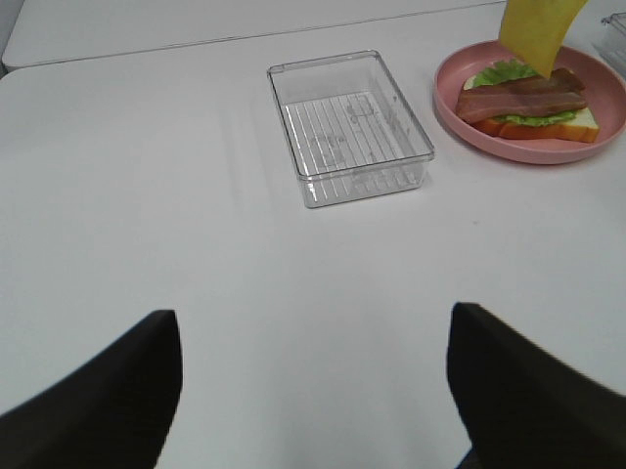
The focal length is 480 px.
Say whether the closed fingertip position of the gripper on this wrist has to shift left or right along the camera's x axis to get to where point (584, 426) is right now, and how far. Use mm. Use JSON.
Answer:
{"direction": "right", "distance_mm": 38}

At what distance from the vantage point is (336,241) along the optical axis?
17.75 inches

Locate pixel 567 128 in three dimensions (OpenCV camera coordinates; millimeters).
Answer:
(270, -89, 513)

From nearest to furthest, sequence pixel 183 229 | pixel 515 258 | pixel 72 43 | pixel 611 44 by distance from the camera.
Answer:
pixel 515 258 < pixel 183 229 < pixel 611 44 < pixel 72 43

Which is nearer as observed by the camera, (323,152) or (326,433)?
(326,433)

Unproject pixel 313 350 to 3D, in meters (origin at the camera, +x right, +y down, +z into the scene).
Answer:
(0.002, 0.108, 0.380)

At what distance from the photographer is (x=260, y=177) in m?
0.510

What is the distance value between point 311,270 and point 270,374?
100 millimetres

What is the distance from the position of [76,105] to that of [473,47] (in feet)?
1.631

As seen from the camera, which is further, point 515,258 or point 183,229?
point 183,229

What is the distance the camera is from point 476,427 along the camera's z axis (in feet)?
0.345

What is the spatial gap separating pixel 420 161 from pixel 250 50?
33.7 centimetres

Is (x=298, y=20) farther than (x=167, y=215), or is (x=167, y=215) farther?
(x=298, y=20)

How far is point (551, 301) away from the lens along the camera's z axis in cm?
40.3

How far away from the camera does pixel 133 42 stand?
0.693 m

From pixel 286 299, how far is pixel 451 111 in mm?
279

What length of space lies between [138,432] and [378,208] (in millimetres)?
398

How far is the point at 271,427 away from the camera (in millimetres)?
343

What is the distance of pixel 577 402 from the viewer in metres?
0.075

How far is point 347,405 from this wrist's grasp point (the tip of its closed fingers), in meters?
0.256

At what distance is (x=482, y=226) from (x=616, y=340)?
0.140 metres

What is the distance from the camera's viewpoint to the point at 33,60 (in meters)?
0.669

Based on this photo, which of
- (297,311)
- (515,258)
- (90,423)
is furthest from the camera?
(515,258)

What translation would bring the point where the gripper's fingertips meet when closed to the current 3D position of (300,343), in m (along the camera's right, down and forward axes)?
(-0.008, 0.072, 0.263)

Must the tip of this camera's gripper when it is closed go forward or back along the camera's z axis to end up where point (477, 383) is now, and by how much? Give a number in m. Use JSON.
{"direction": "back", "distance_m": 0.017}

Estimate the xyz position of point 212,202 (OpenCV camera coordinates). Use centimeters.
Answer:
(-9.9, -1.0, 48.7)

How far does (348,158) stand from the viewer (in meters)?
0.525
